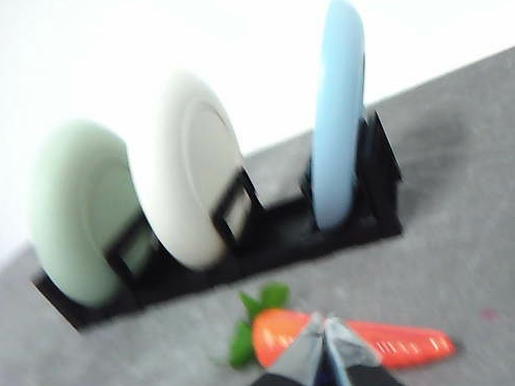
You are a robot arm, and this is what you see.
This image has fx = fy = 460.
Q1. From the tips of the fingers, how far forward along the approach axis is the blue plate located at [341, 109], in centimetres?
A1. 24.5 centimetres

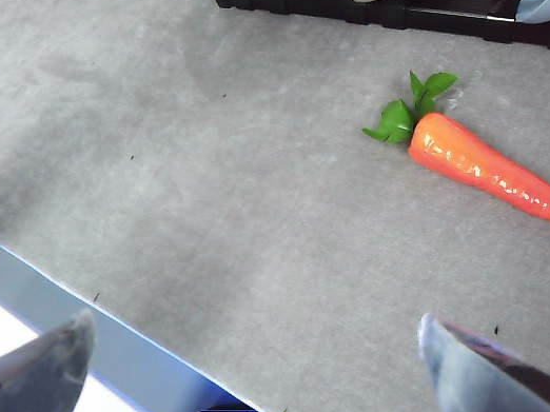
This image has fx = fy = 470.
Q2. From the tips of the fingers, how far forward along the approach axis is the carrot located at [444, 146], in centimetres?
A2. 24.6 centimetres

